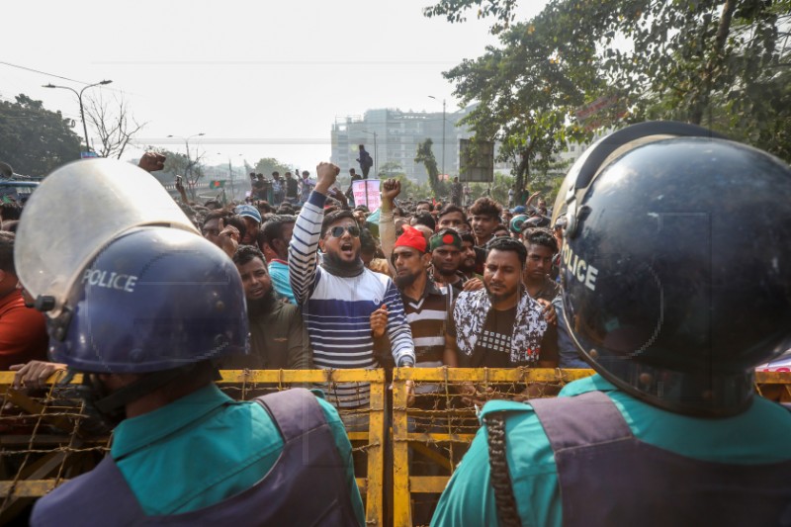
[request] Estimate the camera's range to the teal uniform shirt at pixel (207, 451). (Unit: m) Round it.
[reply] The camera is 1.1 m from the teal uniform shirt at pixel (207, 451).
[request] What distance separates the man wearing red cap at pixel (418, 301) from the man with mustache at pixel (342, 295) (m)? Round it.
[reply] Close to 0.4 m.
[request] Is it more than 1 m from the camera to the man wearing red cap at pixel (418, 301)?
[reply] Yep
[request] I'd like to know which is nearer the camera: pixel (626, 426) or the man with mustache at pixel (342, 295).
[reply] I'd say pixel (626, 426).
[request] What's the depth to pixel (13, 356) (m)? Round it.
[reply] I'd say 2.0 m.
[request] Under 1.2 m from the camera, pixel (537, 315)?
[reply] Nope
